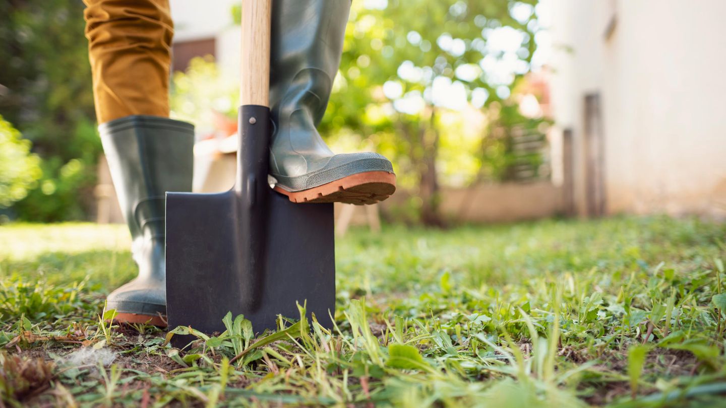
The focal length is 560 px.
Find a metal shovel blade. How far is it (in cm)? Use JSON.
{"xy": [247, 247], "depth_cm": 85.8}
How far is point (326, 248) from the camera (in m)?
0.909
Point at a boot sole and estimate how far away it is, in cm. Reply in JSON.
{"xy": [348, 190], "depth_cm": 81.0}
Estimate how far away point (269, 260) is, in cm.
87.9
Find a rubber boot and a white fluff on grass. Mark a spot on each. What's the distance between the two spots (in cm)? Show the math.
Rubber boot: pixel (143, 202), depth ≈ 98.1 cm
White fluff on grass: pixel (91, 357), depth ≈ 71.6 cm
Gap in the image plane ≈ 20.2 cm
Depth gap = 98.1 - 71.6 = 26.5 cm
Total distance = √(gap in the image plane² + depth gap²) = √(20.2² + 26.5²) = 33.3 cm
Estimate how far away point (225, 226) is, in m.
0.865
